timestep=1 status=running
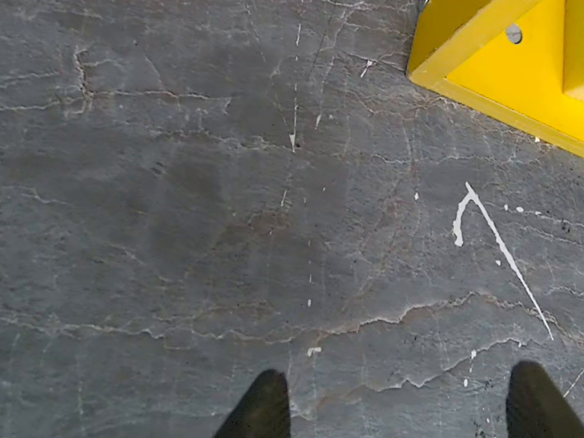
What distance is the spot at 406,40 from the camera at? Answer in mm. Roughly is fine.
~207 mm
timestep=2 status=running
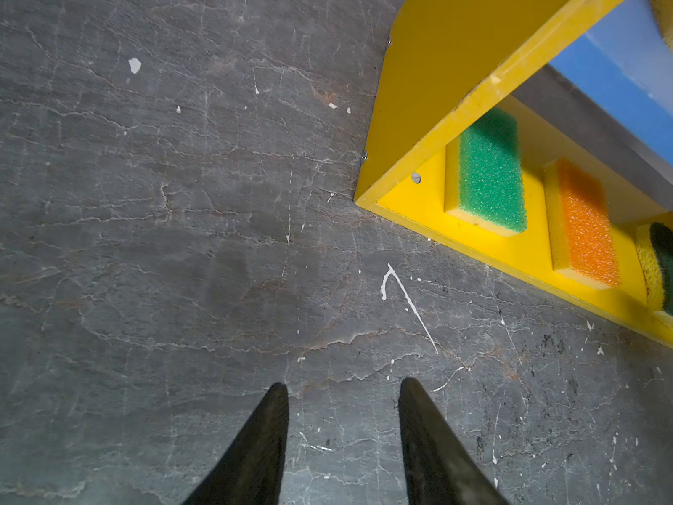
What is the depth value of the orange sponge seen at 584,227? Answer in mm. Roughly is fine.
~266 mm
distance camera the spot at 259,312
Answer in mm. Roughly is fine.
~166 mm
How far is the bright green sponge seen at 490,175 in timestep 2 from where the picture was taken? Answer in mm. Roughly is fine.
~226 mm
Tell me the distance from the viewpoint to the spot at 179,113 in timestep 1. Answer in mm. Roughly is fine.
~183 mm
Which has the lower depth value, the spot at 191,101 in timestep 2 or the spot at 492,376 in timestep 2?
The spot at 191,101 in timestep 2
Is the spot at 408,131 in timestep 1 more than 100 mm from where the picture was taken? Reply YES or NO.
YES
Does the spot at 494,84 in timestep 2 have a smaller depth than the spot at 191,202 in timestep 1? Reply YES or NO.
YES
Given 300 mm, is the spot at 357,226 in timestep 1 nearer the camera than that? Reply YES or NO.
YES
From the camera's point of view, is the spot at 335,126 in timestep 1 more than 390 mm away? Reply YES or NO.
NO
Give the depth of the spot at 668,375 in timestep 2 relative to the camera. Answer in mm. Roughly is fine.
~321 mm
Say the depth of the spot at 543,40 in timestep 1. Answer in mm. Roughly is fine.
~209 mm
